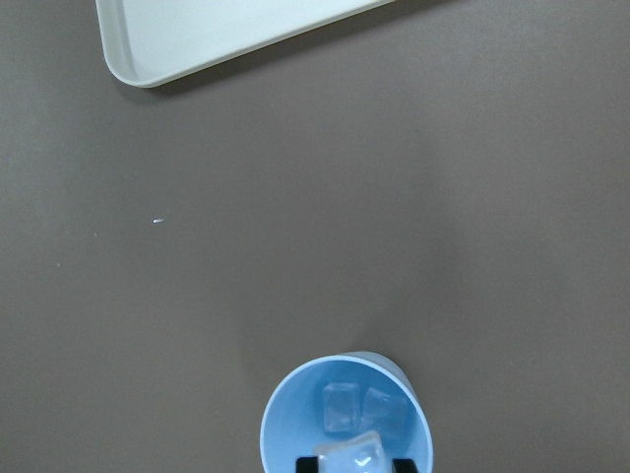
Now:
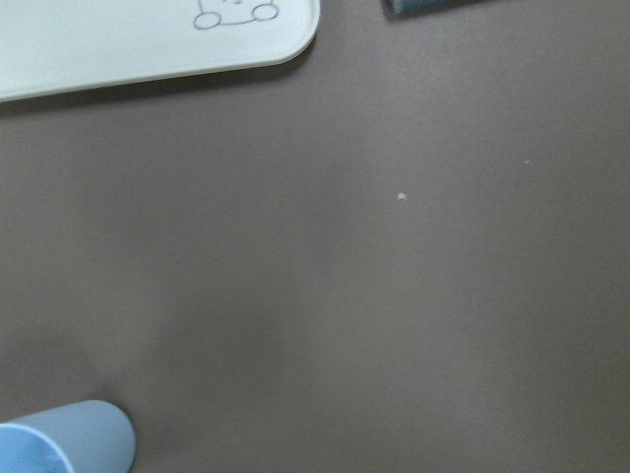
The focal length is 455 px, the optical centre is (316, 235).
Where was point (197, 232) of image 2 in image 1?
[456, 148]
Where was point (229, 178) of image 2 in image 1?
[483, 84]
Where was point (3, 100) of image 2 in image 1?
[226, 54]
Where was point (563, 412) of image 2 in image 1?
out of view
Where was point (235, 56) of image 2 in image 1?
out of view
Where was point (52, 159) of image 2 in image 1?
[283, 104]
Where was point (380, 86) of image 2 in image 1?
out of view
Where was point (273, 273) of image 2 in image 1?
[557, 177]
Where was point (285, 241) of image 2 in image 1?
[566, 139]
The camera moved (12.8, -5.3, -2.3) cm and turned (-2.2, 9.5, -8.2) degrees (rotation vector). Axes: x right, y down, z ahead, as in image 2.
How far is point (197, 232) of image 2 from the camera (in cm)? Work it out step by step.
In image 1: (456, 148)
Lens distortion: small
With the camera's turn undone = (456, 148) rotated by (2.2, -9.5, 8.2) degrees = (389, 148)
Parallax in x = 389 - 197 = 192 px
Pixels from centre = 389 - 316 = 73 px
Depth = (focal length * move right - pixels from centre * move ahead) / parallax = (455 * 12.8 - 73 * (-2.3)) / 192 = (5824 - (-167.9)) / 192 = 5991.9 / 192 = 31.2 cm
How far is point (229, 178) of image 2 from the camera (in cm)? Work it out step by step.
In image 1: (483, 84)
Lens distortion: small
With the camera's turn undone = (483, 84) rotated by (2.2, -9.5, 8.2) degrees = (423, 92)
Parallax in x = 423 - 229 = 194 px
Pixels from centre = 423 - 316 = 107 px
Depth = (focal length * move right - pixels from centre * move ahead) / parallax = (455 * 12.8 - 107 * (-2.3)) / 194 = (5824 - (-246.1)) / 194 = 6070.1 / 194 = 31.3 cm
